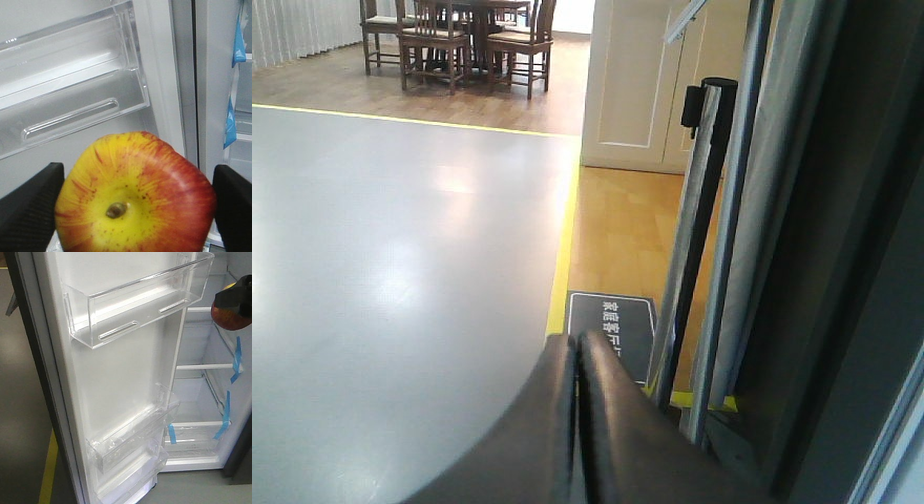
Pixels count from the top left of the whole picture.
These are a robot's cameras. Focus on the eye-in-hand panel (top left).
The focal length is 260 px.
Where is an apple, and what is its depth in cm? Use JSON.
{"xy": [135, 194], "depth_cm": 9.5}
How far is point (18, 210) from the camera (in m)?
0.077
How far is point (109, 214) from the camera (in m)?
0.092
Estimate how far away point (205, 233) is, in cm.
9.3
